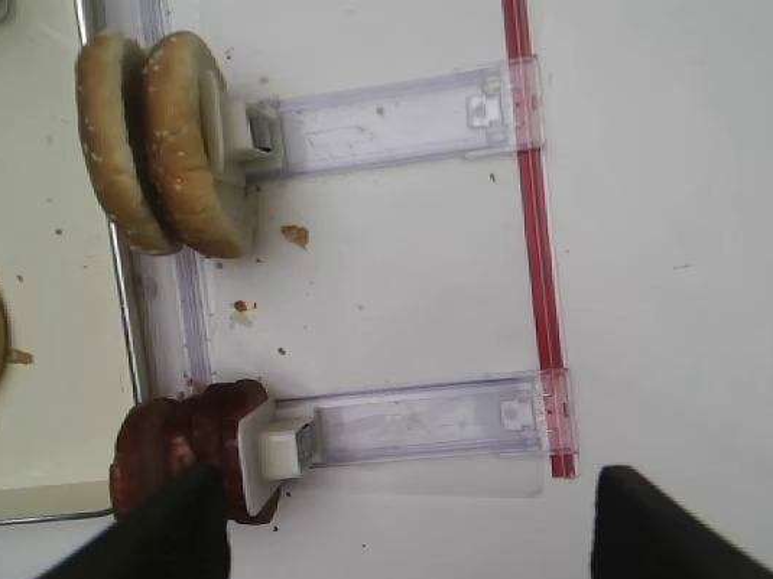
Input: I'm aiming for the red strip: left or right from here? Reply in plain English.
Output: Easy: right.
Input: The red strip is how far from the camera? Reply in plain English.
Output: Estimated at 316mm.
